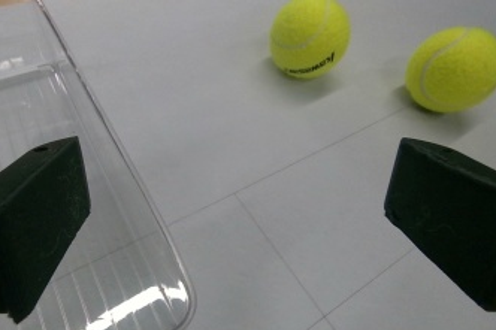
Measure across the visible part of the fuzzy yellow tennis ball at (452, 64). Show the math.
Physical size ≈ 6.3 cm
Edges: (437, 33), (473, 105)
Size in pixels = √((473 − 437)² + (105 − 33)²) = 80 px
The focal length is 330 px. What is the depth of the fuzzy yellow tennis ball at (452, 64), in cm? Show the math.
Depth = focal length × physical size / size in pixels = 330 × 6.3 / 80 = 26.0 cm
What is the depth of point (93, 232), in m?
0.192
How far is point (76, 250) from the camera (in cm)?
18.7
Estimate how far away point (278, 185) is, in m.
0.225
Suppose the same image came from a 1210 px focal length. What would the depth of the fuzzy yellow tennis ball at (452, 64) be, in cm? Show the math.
Depth = focal length × physical size / size in pixels = 1210 × 6.3 / 80 = 95.3 cm
